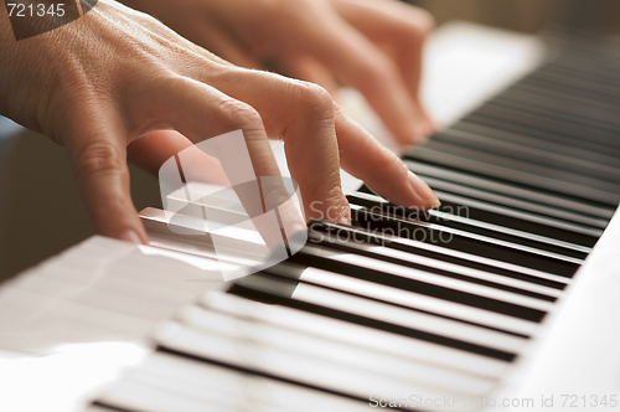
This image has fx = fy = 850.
How far is the black piano key at pixel (284, 294) from me, looking through this camera? -> 24.7 centimeters.
The black piano key at pixel (284, 294) — how long is it? -> 8.5 centimeters.
